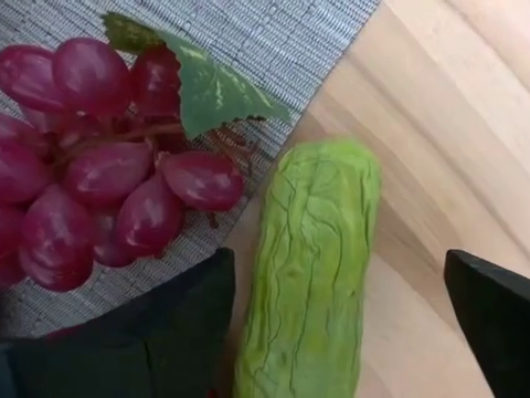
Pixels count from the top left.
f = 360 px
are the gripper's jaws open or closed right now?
open
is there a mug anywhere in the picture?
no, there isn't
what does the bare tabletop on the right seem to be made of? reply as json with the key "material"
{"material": "wood"}
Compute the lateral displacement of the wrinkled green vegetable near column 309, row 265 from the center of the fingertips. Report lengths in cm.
1.1 centimeters to the left.
